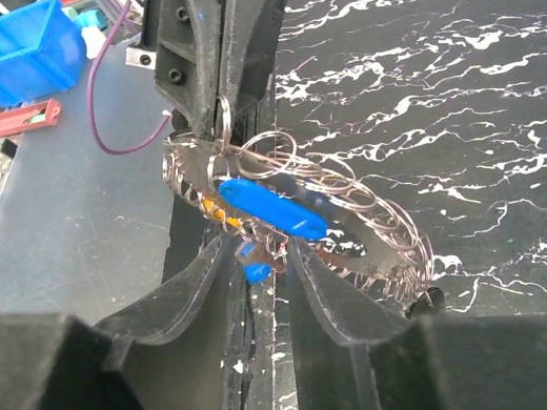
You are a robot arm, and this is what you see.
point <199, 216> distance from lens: 56.3 cm
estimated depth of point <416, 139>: 50.7 cm
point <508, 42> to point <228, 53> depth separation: 36.4 cm
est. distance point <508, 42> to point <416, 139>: 18.1 cm
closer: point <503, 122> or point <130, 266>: point <503, 122>
